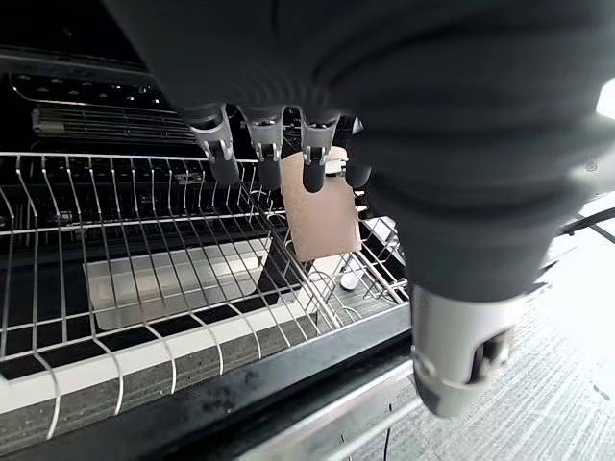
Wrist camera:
Give me the range from the camera to the point at (205, 220). Give it in m. Tell me briefly.
Answer:
0.479m, roughly.
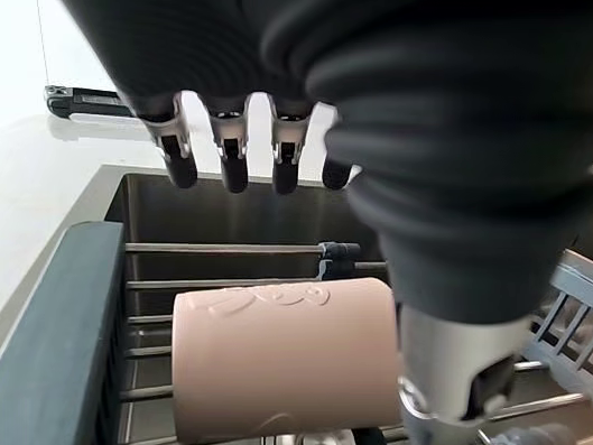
Give me the range from the camera to the point at (297, 91). Give it in m. Tell me briefly.
Answer:
0.090m, roughly.
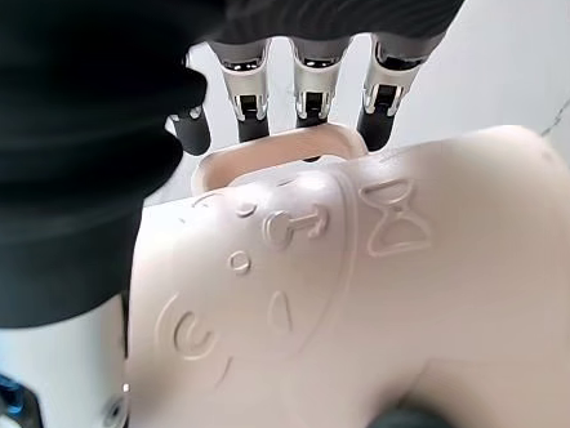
Give me the range from the camera to the point at (427, 27). Give it in m. Tell me briefly.
Answer:
0.090m, roughly.
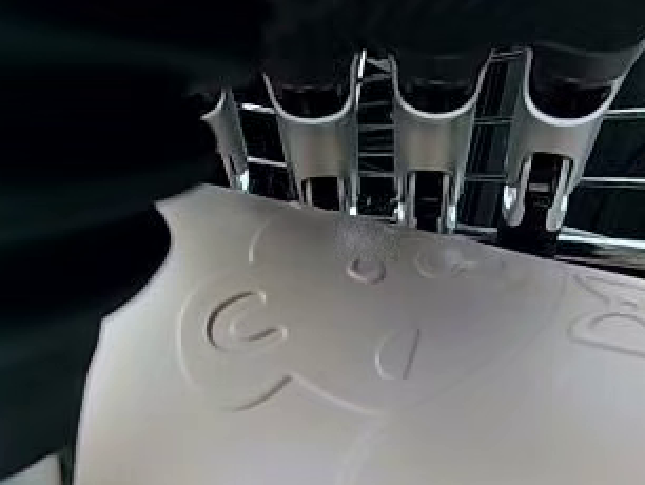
Give me the range from the camera to the point at (454, 483). Give it in m. Tell me briefly.
Answer:
0.096m, roughly.
